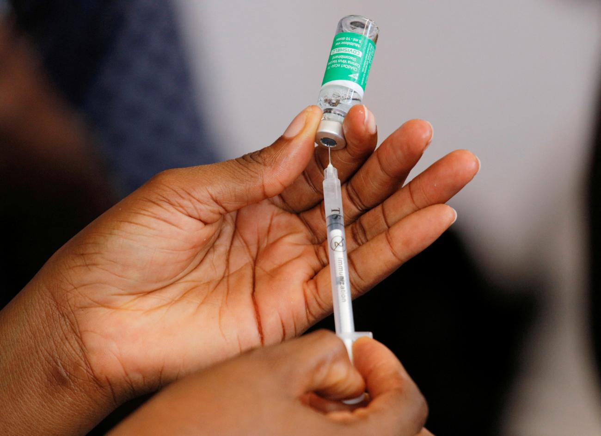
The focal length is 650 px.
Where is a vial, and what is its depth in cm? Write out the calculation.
Pixel: (345, 76)
Edges: (326, 146), (360, 16)
Size in pixels = √((360 - 326)² + (146 - 16)²) = 134 px
True size ≈ 5.0 cm
Depth = focal length × true size / size in pixels = 650 × 5.0 / 134 = 24.3 cm
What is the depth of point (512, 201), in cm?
31.3
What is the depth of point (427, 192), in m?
0.238
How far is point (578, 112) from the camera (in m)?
0.309
